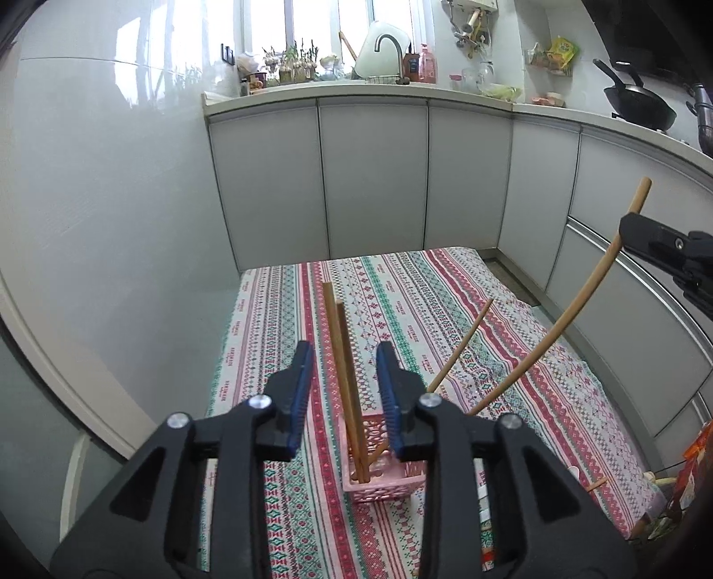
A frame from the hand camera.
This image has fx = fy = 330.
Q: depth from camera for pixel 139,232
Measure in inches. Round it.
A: 18 in
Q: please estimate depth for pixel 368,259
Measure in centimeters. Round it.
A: 68 cm
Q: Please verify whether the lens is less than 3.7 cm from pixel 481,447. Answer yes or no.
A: No
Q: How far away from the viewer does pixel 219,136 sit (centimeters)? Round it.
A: 80 cm
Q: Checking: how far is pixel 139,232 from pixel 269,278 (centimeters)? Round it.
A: 32 cm
